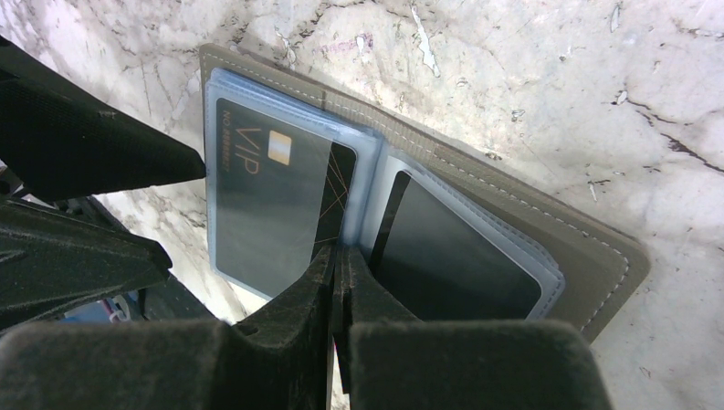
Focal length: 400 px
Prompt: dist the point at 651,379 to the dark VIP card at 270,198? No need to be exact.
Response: Looks like 13 cm.

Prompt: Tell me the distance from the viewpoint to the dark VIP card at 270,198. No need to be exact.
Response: 15 cm.

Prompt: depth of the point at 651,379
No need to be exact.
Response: Close to 10 cm.

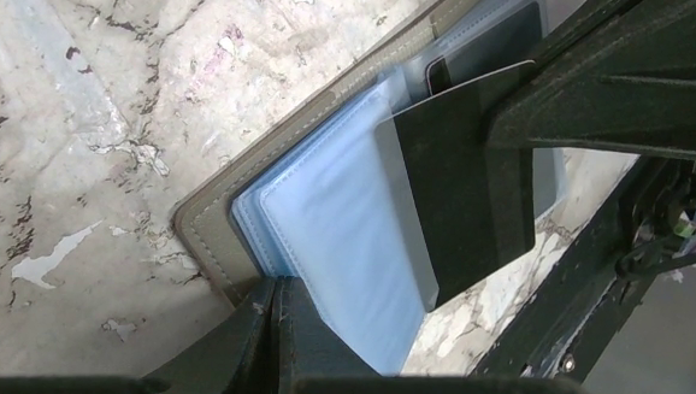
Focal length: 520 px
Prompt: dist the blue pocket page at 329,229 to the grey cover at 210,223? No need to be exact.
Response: Looks like 4 cm.

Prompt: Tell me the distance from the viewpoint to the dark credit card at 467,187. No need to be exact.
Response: 18 cm.

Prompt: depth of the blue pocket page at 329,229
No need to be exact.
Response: Close to 15 cm.

